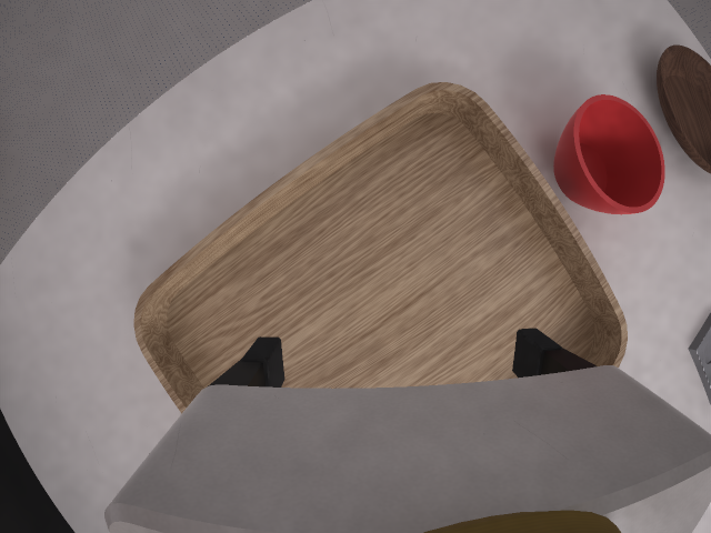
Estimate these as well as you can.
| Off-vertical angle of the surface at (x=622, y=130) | 12° |
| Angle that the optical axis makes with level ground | 87° |
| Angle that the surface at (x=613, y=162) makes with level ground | 69° |
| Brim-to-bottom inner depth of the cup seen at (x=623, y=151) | 5.2 cm |
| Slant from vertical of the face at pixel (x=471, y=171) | 90° |
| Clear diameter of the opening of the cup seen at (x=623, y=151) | 7.3 cm |
